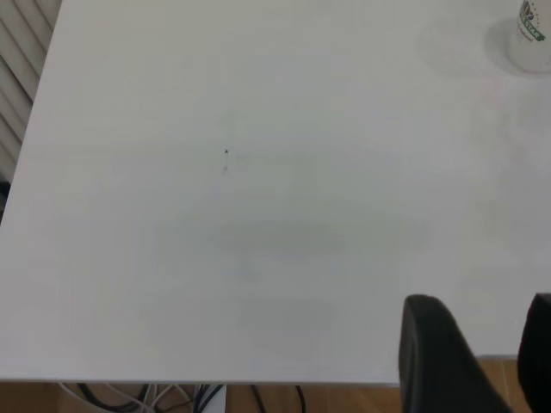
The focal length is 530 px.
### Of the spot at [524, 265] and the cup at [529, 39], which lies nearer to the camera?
The spot at [524, 265] is nearer.

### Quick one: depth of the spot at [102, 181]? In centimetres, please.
Roughly 56.3 centimetres from the viewpoint.

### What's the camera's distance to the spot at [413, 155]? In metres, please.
Somewhere near 0.569 metres.

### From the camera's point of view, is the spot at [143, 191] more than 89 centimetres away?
no

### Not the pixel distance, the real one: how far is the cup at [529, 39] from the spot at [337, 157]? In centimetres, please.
25.6 centimetres

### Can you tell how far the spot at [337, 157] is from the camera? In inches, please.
Roughly 22.4 inches.

